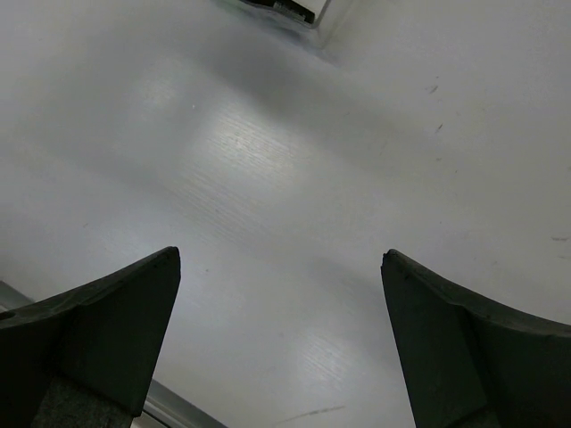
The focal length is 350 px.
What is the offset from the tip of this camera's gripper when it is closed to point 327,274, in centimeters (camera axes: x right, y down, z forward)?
(4.0, 4.3, 19.6)

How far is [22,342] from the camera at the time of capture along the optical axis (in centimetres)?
6.4

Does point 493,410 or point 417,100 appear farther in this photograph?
point 417,100

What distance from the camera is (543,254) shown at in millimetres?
318

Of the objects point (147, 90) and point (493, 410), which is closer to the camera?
point (493, 410)

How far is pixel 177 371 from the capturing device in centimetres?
37.2

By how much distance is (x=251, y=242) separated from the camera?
0.355m

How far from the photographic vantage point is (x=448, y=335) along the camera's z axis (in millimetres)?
85

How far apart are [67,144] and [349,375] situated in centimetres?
38.5

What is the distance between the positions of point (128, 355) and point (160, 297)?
0.026 m

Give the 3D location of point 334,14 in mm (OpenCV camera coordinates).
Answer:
(39, -189, 334)

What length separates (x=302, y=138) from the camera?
0.344 meters

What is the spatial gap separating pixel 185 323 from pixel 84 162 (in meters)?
0.205

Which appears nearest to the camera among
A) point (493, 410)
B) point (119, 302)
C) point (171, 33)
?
point (493, 410)

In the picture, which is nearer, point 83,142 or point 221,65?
point 221,65

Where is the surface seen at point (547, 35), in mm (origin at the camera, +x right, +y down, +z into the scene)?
(228, -158, 311)

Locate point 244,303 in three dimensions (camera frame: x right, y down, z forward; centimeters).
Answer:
(-5.0, 9.4, 35.8)

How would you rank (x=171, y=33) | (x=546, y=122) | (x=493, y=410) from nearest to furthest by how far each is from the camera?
(x=493, y=410), (x=546, y=122), (x=171, y=33)

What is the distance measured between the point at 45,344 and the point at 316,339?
30.6cm

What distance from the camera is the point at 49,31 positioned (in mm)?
376

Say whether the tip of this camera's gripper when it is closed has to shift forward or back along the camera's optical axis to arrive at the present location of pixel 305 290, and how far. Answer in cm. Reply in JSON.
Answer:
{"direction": "forward", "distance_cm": 20.0}

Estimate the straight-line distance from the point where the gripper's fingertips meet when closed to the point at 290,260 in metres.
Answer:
0.203

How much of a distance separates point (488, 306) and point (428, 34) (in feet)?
1.032

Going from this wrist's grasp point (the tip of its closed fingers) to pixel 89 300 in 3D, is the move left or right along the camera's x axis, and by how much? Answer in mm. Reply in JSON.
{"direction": "left", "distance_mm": 46}

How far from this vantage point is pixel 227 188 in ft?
1.167

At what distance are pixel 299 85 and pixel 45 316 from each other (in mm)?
310

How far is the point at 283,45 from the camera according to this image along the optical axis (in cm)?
34.3
